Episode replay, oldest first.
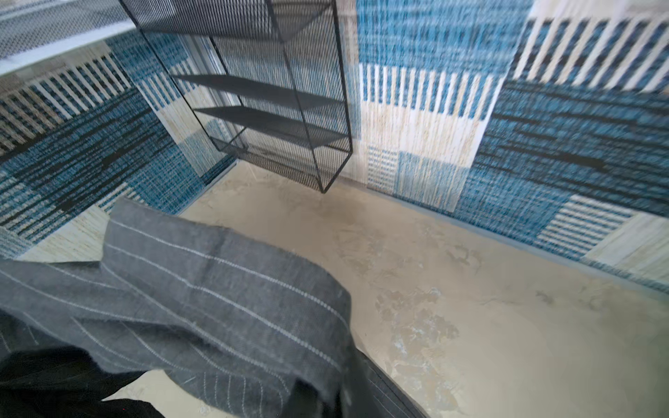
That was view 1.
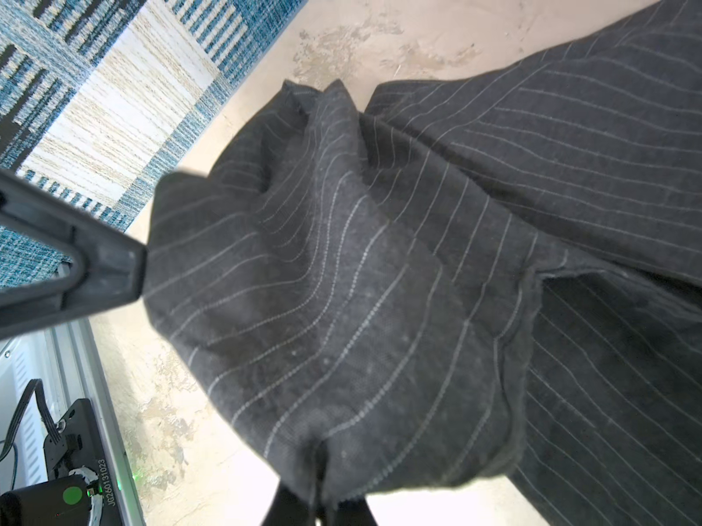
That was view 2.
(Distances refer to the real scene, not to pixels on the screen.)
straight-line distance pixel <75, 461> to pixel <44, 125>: 35.9 centimetres
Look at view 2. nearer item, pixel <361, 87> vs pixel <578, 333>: pixel <578, 333>
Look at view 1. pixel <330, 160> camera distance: 51.9 centimetres
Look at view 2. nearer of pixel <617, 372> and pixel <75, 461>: pixel <617, 372>
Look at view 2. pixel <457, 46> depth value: 27.3 centimetres
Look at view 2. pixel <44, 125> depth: 31.2 centimetres
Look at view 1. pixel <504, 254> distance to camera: 41.7 centimetres
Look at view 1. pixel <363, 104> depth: 44.7 centimetres
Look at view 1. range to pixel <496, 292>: 38.2 centimetres
